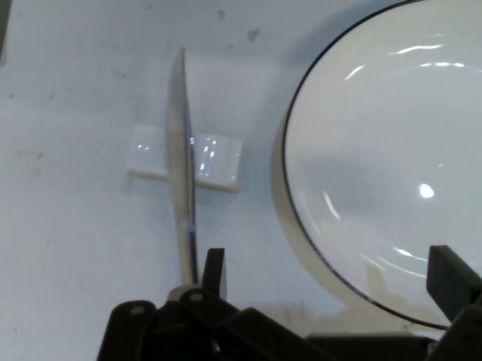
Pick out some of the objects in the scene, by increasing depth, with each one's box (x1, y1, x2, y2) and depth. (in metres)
- white plate: [284, 0, 482, 326], 0.283 m
- silver knife: [165, 48, 198, 284], 0.296 m

